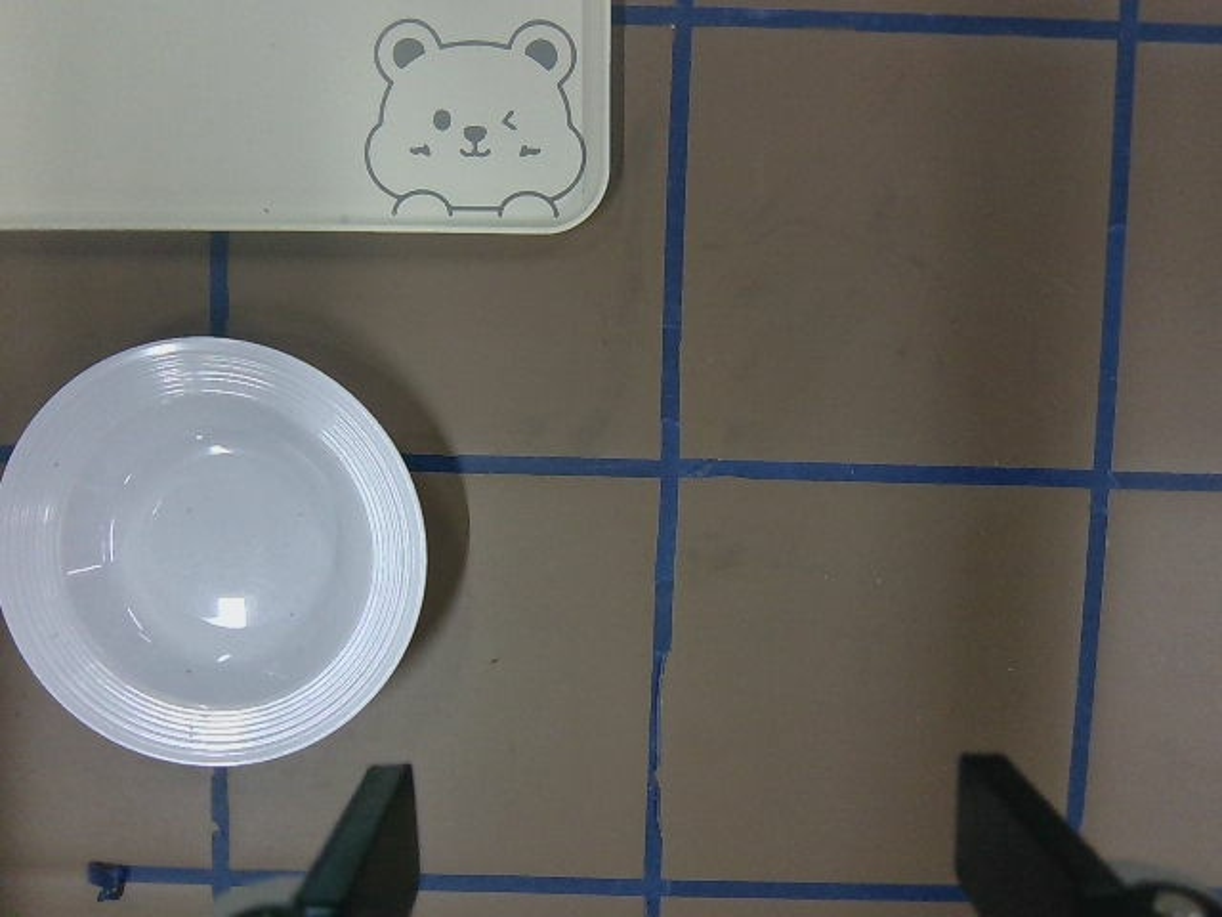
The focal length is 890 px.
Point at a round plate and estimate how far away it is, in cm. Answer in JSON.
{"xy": [214, 526], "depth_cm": 48.5}
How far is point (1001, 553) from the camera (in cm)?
49.6
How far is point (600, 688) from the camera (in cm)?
50.0
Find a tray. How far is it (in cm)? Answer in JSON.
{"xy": [384, 115], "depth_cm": 47.0}
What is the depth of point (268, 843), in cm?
50.6
